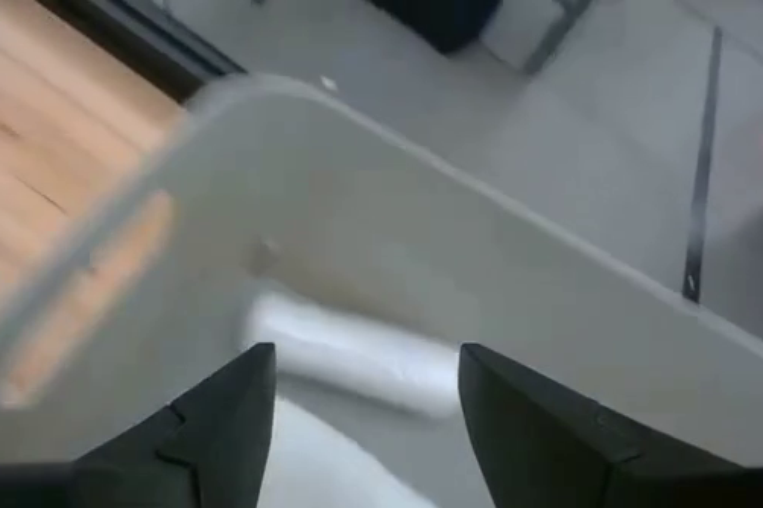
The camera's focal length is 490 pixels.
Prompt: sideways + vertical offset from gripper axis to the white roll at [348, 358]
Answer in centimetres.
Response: In the gripper's frame, pointing the fingers straight at the white roll at [348, 358] calls for a shift of 0.4 centimetres left and 3.5 centimetres down.

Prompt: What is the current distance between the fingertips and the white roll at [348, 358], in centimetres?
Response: The white roll at [348, 358] is located 7.0 centimetres from the end effector's fingertips.

